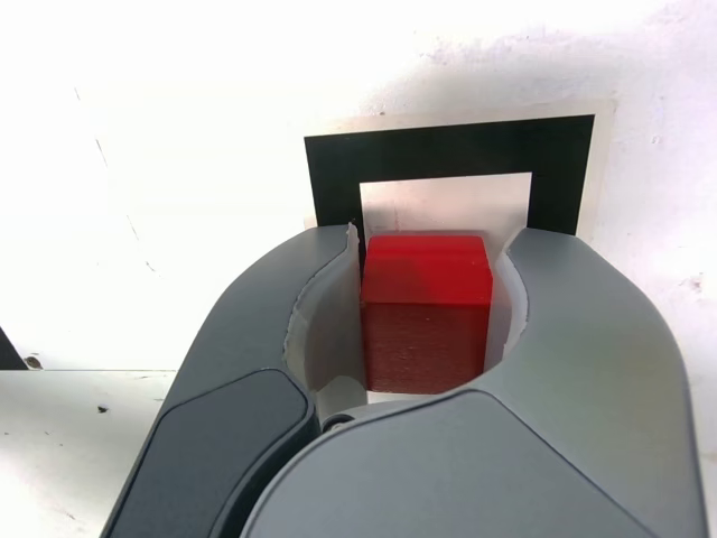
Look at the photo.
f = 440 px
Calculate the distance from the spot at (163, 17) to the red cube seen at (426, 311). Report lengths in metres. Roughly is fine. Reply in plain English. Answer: Around 0.13 m.
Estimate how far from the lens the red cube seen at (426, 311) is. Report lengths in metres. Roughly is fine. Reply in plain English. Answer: It's about 0.13 m away.
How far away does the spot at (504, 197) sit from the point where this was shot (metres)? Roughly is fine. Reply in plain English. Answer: Depth: 0.16 m.
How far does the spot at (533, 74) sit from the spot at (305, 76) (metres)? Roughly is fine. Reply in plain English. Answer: It's about 0.07 m.
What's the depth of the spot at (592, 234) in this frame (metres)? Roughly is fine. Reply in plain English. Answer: That's 0.16 m.
